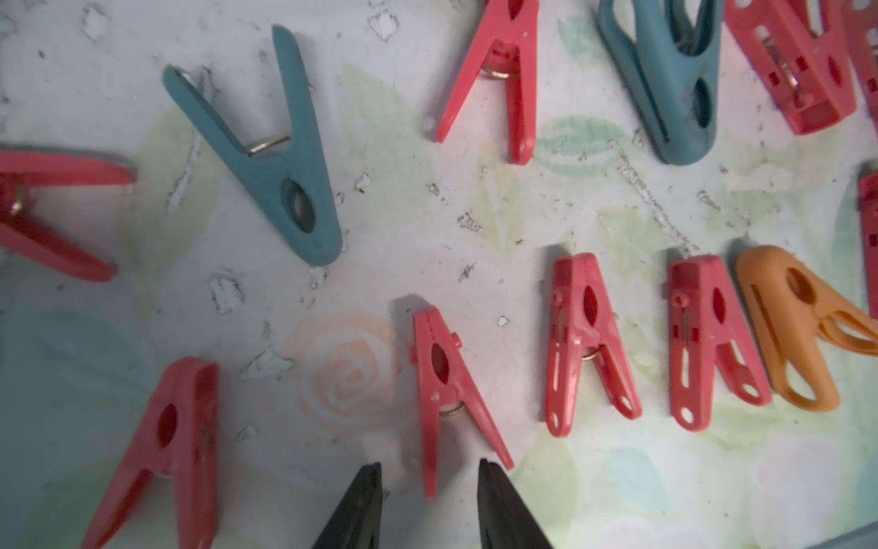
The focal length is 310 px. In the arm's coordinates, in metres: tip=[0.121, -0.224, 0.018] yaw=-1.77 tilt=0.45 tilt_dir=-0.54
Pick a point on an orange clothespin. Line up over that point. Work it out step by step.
Orange clothespin: at (791, 287)
Going straight down, the gripper lands at: (430, 463)
Gap right in the picture ≈ 0.128 m
Gap up in the picture ≈ 0.050 m
Picture right, in the arm's axes = (cos(yaw), sin(yaw)) = (cos(-1.77), sin(-1.77)) = (-0.198, -0.980)
Picture up, in the arm's axes = (-sin(yaw), cos(yaw)) = (0.980, -0.198)
Move = gap right * picture right + gap up * picture up = 0.128 * (-0.198, -0.980) + 0.050 * (0.980, -0.198) = (0.024, -0.135) m
New position = tip + move = (0.121, -0.224) + (0.024, -0.135) = (0.145, -0.359) m
Distance to move = sqrt(0.024^2 + (-0.135)^2) = 0.137 m
Already lined up (within 0.02 m)? 0.137 >= 0.02, so no
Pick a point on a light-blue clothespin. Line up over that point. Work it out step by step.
Light-blue clothespin: at (281, 178)
Going straight down, the gripper lands at: (430, 463)
Gap right in the picture ≈ -0.039 m
Gap up in the picture ≈ 0.079 m
Picture right, in the arm's axes = (cos(yaw), sin(yaw)) = (cos(-1.77), sin(-1.77)) = (-0.198, -0.980)
Picture up, in the arm's axes = (-sin(yaw), cos(yaw)) = (0.980, -0.198)
Move = gap right * picture right + gap up * picture up = -0.039 * (-0.198, -0.980) + 0.079 * (0.980, -0.198) = (0.085, 0.023) m
New position = tip + move = (0.121, -0.224) + (0.085, 0.023) = (0.206, -0.201) m
Distance to move = sqrt(0.085^2 + 0.023^2) = 0.088 m
Already lined up (within 0.02 m)? 0.088 >= 0.02, so no
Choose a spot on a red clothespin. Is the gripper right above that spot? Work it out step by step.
Red clothespin: at (172, 449)
Going straight down, the gripper lands at: (430, 463)
Gap right in the picture ≈ -0.070 m
Gap up in the picture ≈ 0.012 m
Picture right, in the arm's axes = (cos(yaw), sin(yaw)) = (cos(-1.77), sin(-1.77)) = (-0.198, -0.980)
Picture up, in the arm's axes = (-sin(yaw), cos(yaw)) = (0.980, -0.198)
Move = gap right * picture right + gap up * picture up = -0.070 * (-0.198, -0.980) + 0.012 * (0.980, -0.198) = (0.026, 0.066) m
New position = tip + move = (0.121, -0.224) + (0.026, 0.066) = (0.147, -0.158) m
Distance to move = sqrt(0.026^2 + 0.066^2) = 0.071 m
Lined up (within 0.02 m)? 0.071 >= 0.02, so no
